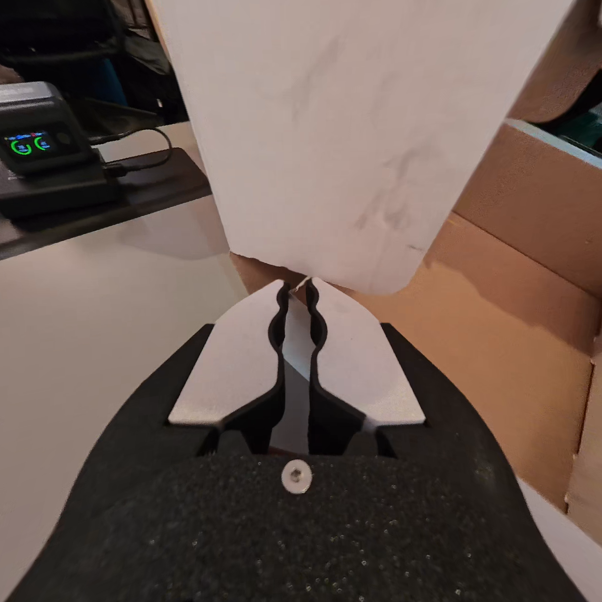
Depth check: which is nearer the camera, the point at (x=73, y=246) or the point at (x=378, y=91)?

The point at (x=378, y=91).

how far past the point at (x=310, y=355) is the point at (x=597, y=500), depth-wise

2.6 centimeters.

Can you tell how far the point at (x=166, y=566) is from the camera?

3.9 centimeters.

Is the point at (x=175, y=90) farther from the camera than the point at (x=588, y=350), or is it the other way around?

The point at (x=175, y=90).

Estimate how far the point at (x=378, y=91) lies from the point at (x=166, y=566) in the physical scene.

11.1 centimeters.

